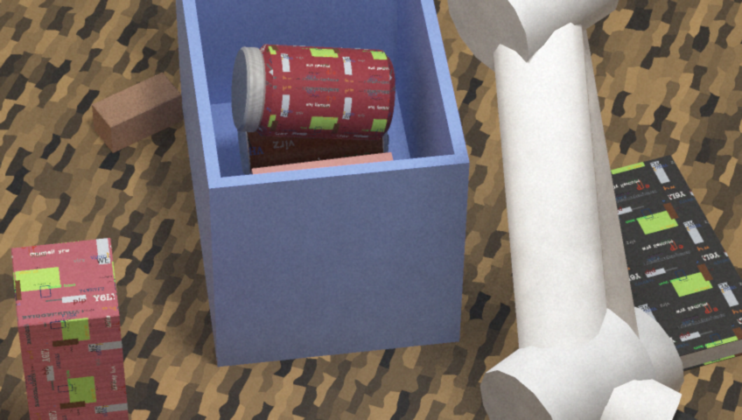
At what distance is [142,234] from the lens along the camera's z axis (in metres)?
2.383

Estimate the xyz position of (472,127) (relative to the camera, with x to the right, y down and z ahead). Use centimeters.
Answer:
(8.9, -7.3, 246.8)

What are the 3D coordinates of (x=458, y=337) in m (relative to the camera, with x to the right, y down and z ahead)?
(0.072, 0.105, 2.306)

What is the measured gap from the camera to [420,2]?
2.263m

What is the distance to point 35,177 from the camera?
7.952 ft

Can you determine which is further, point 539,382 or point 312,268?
point 312,268

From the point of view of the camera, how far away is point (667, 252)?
7.695 feet

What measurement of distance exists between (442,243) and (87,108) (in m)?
0.422

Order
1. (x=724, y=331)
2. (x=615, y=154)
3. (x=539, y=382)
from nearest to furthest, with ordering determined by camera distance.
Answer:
(x=539, y=382) → (x=724, y=331) → (x=615, y=154)

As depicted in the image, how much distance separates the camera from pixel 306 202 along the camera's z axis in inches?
84.74

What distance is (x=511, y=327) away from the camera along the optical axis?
7.613 feet

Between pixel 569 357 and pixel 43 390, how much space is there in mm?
439

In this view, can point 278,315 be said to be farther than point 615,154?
No

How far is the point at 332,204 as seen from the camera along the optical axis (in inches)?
84.97

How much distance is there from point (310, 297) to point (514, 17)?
0.433 metres

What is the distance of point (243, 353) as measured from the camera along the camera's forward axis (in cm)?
228.1

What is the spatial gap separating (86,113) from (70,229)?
135 mm
